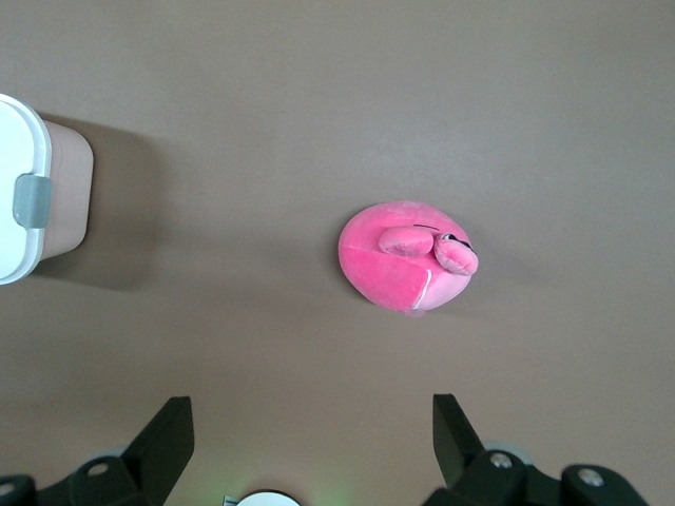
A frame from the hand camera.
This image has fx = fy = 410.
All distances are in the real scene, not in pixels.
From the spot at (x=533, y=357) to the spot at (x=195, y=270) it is 22 inches.
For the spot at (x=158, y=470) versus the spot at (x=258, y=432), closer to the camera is the spot at (x=158, y=470).
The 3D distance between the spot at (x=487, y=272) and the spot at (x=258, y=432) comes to 18 inches.
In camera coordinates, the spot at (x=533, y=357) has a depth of 26 inches.
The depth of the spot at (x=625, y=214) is 24 inches.
